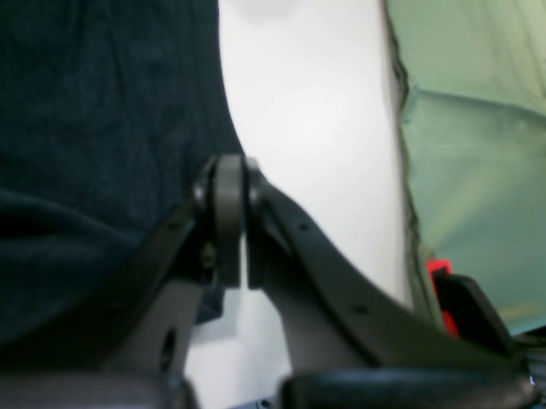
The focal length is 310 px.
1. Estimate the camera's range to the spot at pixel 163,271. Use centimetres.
6.6
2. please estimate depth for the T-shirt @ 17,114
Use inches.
4.4
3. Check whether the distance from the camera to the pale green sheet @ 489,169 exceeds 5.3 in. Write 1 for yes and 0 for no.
1
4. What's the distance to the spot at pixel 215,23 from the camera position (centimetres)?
17.7
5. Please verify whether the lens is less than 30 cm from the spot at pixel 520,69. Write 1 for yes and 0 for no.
0
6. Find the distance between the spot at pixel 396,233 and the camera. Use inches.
9.2
